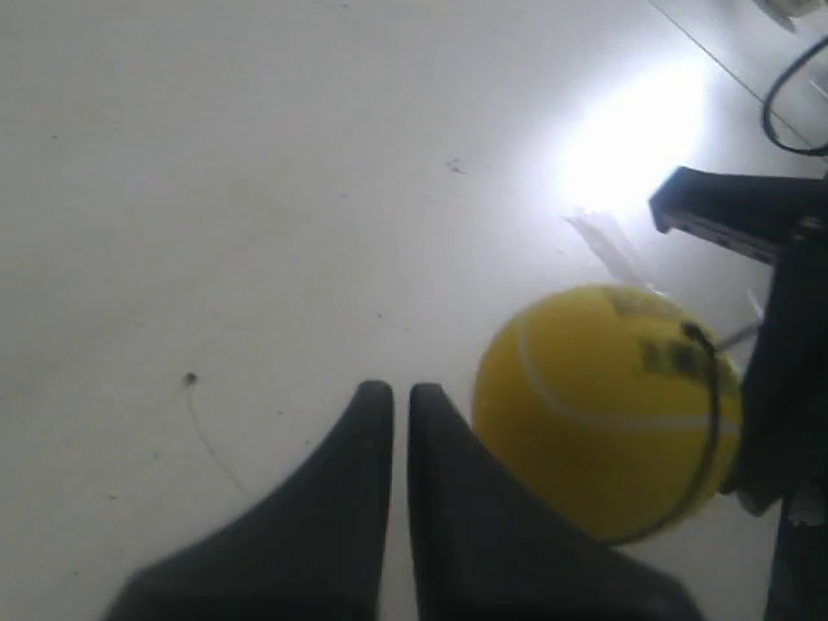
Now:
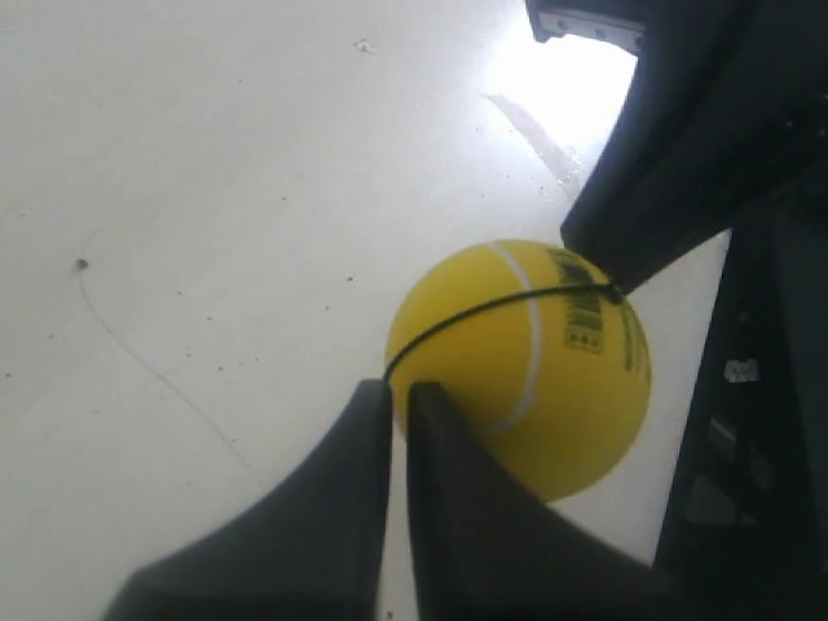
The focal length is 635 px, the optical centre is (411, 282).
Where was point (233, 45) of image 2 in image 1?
[338, 160]
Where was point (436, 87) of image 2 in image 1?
[521, 208]
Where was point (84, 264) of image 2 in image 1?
[193, 378]
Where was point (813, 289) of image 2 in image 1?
out of view
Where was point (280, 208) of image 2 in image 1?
[375, 327]
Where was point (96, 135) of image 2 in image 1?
[211, 243]
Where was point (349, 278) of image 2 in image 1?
hidden
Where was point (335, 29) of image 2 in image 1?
[429, 147]
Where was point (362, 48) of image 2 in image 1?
[455, 168]
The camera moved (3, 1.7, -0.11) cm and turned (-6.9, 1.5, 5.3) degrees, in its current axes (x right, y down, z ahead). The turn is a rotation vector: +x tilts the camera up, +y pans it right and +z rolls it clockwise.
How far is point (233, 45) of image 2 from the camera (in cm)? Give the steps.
In image 1: (338, 160)
Lens distortion: small
With the camera's turn undone = (338, 160) rotated by (6.9, -1.5, -5.3) degrees = (304, 86)
Parallax in x = 304 - 233 = 71 px
Pixels from centre = 304 - 411 = -107 px
Depth = (focal length * move right - pixels from centre * move ahead) / parallax = (635 * 3 - (-107) * (-0.11)) / 71 = (1905 - 11.77) / 71 = 1893.23 / 71 = 26.7 cm
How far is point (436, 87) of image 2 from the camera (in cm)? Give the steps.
In image 1: (521, 208)
Lens distortion: small
With the camera's turn undone = (521, 208) rotated by (6.9, -1.5, -5.3) degrees = (495, 120)
Parallax in x = 495 - 436 = 59 px
Pixels from centre = 495 - 411 = 84 px
Depth = (focal length * move right - pixels from centre * move ahead) / parallax = (635 * 3 - 84 * (-0.11)) / 59 = (1905 - (-9.24)) / 59 = 1914.24 / 59 = 32.4 cm
